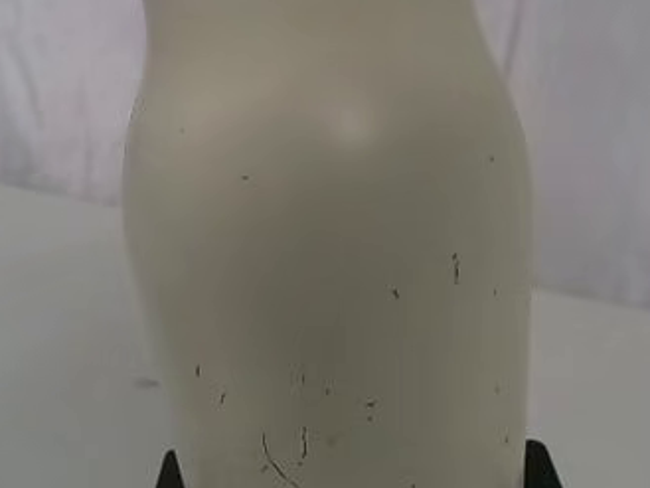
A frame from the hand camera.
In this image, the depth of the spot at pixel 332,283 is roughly 4.4 inches.
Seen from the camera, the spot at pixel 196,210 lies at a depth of 4.4 inches.
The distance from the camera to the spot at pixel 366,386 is 4.8 inches.
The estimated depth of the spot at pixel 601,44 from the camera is 17.6 inches.
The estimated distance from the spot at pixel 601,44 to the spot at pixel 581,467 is 9.6 inches.
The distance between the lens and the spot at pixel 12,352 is 16.7 inches.
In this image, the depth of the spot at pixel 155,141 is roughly 4.5 inches.
